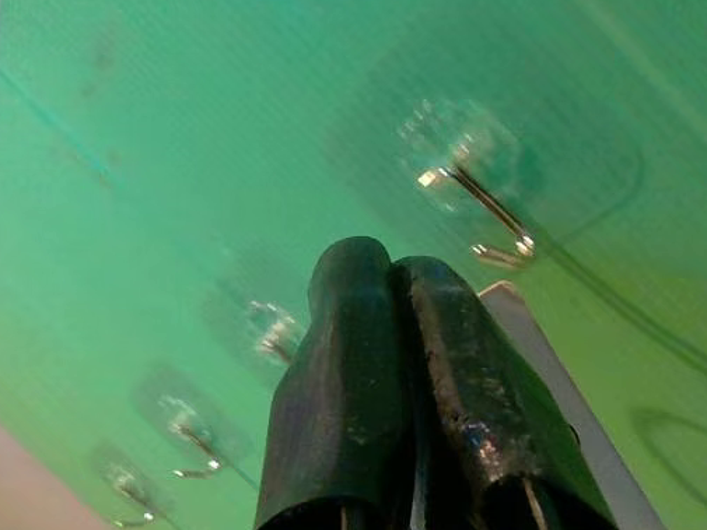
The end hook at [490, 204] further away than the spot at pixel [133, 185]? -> No
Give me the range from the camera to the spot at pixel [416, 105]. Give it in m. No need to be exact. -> 0.13 m
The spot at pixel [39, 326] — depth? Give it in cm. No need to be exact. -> 28 cm
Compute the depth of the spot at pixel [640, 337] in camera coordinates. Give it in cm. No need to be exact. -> 14 cm
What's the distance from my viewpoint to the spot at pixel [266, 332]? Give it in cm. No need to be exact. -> 20 cm
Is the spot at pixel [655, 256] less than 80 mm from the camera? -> No
